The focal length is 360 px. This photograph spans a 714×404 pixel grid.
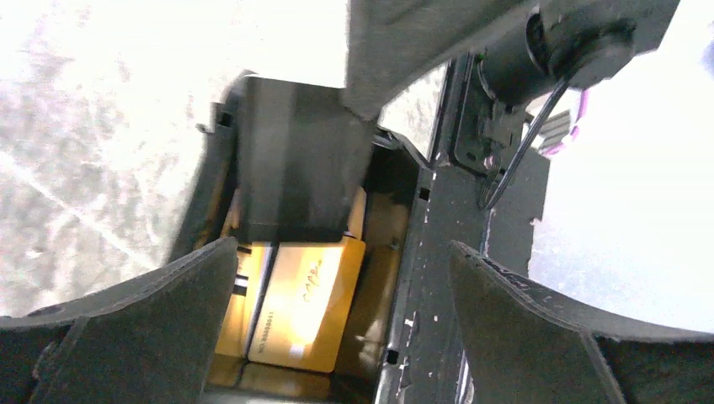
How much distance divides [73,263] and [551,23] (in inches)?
13.16

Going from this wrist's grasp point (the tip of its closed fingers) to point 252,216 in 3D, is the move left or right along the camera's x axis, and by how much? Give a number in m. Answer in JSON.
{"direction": "left", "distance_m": 0.038}

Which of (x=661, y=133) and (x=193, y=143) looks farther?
(x=661, y=133)

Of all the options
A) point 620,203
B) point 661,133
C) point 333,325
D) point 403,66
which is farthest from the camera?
point 661,133

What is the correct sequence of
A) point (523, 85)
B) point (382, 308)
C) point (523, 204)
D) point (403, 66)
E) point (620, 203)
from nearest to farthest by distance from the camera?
point (403, 66)
point (382, 308)
point (523, 85)
point (523, 204)
point (620, 203)

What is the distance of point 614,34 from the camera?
0.22 metres

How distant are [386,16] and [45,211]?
21.5cm

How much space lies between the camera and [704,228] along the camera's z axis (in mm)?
457

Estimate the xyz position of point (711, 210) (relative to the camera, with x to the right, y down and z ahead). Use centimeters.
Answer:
(46.4, 0.9, 47.0)

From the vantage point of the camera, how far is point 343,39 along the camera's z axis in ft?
0.97

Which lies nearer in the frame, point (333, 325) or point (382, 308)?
point (382, 308)

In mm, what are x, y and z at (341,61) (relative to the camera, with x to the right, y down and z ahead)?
(-12, -115, 293)

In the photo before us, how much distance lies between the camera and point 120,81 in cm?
22.9

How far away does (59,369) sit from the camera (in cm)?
6.0

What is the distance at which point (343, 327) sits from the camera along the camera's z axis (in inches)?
9.28

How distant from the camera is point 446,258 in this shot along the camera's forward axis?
0.977 ft

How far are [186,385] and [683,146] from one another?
61.2cm

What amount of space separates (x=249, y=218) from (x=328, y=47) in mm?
191

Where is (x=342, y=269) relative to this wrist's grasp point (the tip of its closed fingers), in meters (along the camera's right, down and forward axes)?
(-0.003, 0.026, 0.090)

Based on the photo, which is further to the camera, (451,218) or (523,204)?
(523,204)

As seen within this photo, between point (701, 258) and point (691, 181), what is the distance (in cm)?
9.9

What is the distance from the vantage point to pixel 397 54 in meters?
0.12

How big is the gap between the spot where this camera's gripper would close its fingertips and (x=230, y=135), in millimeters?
76

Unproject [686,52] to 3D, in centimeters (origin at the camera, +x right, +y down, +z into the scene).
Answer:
(47.0, -21.6, 51.1)

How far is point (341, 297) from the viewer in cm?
23.8

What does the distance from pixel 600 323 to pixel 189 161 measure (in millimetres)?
234

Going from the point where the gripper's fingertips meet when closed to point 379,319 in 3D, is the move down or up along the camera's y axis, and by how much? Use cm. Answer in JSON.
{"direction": "down", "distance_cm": 4.6}
